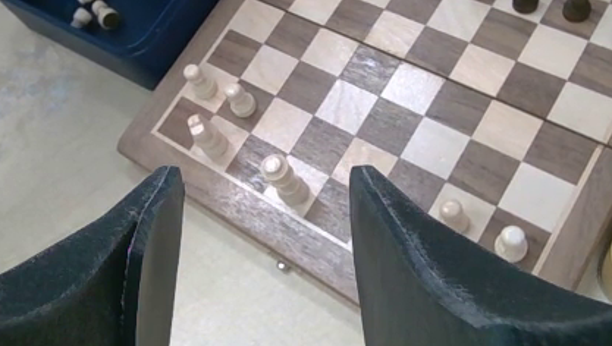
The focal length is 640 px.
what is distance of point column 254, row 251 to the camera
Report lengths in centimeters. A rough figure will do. roughly 41 centimeters
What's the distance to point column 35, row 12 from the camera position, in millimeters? roughly 446 millimeters
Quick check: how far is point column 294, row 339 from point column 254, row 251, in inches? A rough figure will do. roughly 2 inches
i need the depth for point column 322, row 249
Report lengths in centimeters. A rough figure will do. roughly 37 centimeters
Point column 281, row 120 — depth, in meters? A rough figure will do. roughly 0.41 meters
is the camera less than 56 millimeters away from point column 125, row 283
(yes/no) no
